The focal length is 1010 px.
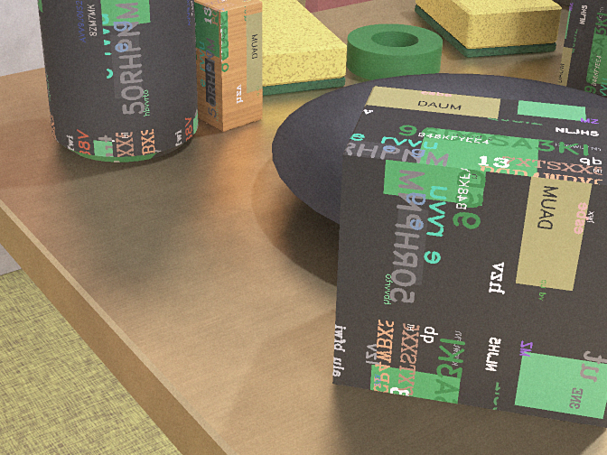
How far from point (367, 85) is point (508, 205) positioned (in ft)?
0.901

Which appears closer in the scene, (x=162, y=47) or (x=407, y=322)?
(x=407, y=322)

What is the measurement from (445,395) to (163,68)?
0.246m

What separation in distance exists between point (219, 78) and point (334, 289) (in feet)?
0.591

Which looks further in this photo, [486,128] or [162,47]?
[162,47]

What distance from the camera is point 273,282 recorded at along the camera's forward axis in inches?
17.82

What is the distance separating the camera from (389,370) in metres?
0.380

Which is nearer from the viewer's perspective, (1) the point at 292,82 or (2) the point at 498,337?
(2) the point at 498,337

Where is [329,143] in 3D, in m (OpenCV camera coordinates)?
(0.014, -0.045, 0.550)

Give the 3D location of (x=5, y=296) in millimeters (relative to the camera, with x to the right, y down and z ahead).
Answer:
(-598, 139, 2030)

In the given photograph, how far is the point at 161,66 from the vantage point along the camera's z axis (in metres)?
0.530

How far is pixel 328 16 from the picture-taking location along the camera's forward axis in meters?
0.781

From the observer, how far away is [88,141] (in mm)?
544

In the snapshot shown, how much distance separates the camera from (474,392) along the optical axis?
377 millimetres

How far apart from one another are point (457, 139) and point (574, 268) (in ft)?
0.194

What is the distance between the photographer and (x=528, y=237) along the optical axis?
341mm

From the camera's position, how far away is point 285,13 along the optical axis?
693 mm
